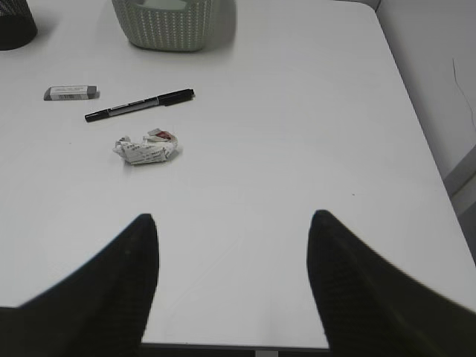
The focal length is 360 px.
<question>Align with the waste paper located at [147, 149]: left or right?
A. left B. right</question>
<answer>A.</answer>
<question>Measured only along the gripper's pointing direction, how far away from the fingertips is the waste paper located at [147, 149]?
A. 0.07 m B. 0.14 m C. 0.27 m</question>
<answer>C.</answer>
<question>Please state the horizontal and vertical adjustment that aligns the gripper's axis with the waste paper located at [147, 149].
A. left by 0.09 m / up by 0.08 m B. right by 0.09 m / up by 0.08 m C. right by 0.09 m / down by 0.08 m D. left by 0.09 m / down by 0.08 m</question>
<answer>D.</answer>
